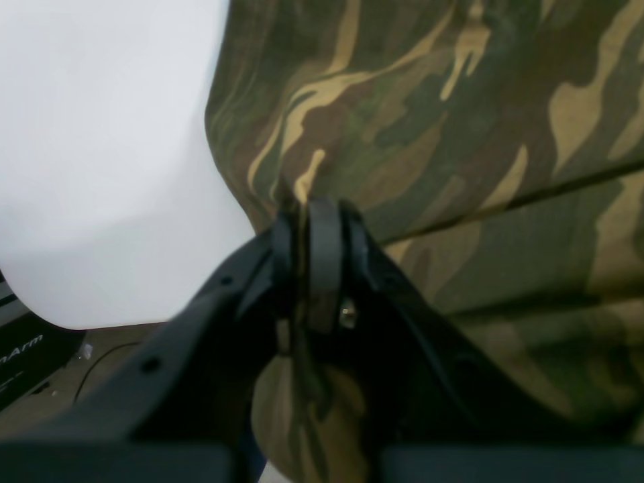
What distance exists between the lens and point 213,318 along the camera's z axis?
73 millimetres

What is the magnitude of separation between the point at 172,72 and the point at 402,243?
14.3 cm

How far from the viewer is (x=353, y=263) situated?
94 millimetres

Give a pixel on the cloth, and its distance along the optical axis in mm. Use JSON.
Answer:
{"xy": [481, 135], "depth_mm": 149}

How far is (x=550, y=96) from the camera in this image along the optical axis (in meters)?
0.14

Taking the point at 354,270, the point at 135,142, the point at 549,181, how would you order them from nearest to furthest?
the point at 354,270
the point at 549,181
the point at 135,142

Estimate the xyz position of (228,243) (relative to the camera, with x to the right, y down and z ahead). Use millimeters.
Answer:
(-54, 1, 208)

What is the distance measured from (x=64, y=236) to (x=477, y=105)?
0.845 feet

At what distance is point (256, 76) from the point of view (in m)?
0.17

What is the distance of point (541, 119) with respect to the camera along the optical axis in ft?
0.47

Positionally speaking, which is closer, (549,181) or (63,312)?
(549,181)

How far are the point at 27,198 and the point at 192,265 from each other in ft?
0.42

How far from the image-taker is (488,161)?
0.489ft

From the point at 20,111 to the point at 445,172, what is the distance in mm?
251

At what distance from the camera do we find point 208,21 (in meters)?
0.17

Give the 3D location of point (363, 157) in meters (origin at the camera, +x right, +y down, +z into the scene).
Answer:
(0.017, -0.035, 0.154)

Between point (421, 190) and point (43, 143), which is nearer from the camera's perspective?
point (421, 190)

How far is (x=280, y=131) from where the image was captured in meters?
0.16
